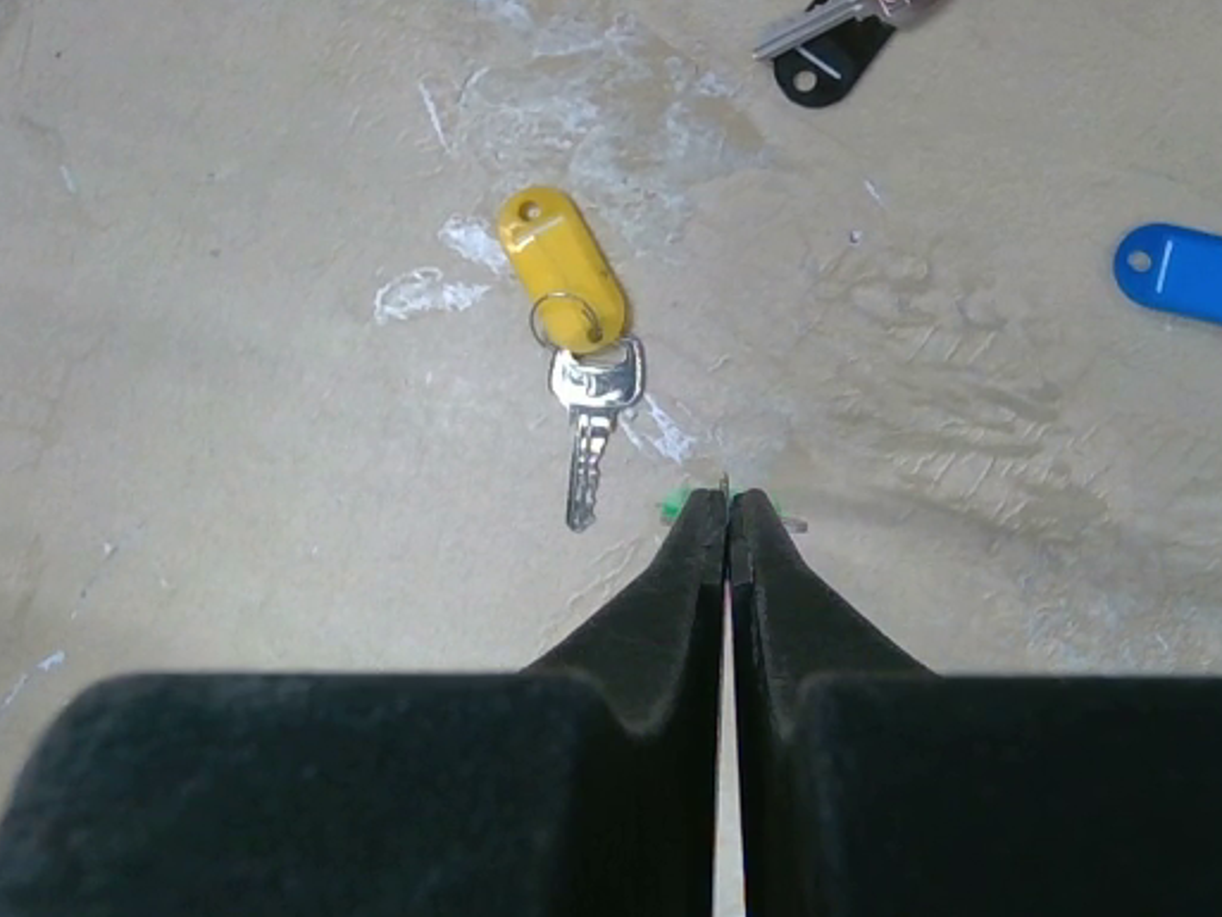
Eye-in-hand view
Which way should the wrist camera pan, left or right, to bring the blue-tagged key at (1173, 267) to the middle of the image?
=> right
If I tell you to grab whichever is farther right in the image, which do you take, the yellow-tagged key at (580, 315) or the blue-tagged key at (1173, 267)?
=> the blue-tagged key
